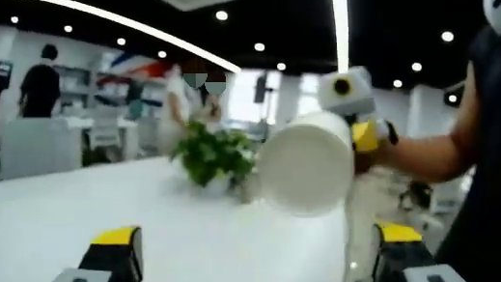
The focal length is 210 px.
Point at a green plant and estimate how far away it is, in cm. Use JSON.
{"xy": [208, 155], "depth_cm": 74.4}
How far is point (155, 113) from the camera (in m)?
5.720
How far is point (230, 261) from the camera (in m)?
0.464
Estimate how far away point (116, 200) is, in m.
0.637
